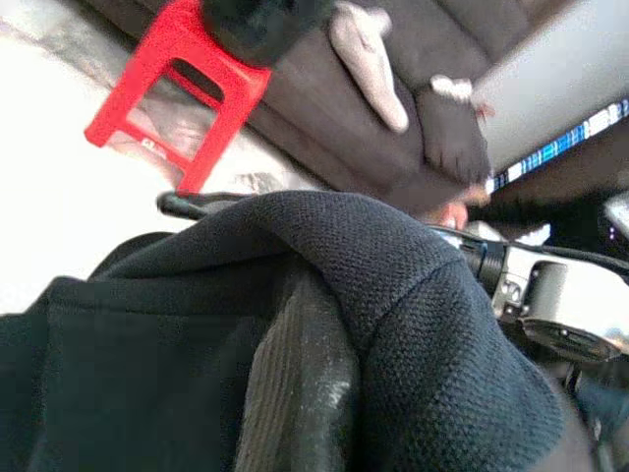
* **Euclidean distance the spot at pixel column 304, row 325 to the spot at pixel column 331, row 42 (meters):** 1.323
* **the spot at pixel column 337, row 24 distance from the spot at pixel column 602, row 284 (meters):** 1.176
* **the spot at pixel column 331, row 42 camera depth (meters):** 1.232
